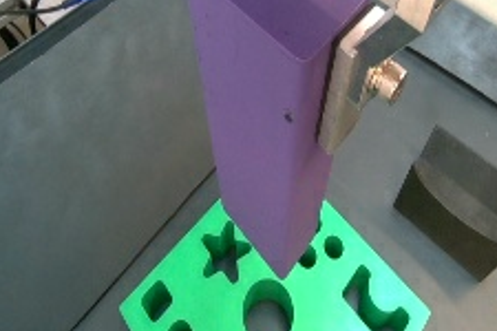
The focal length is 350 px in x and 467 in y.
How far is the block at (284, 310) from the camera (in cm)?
36.0
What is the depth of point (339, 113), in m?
0.133
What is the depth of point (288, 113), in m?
0.132
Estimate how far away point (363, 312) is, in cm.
38.5
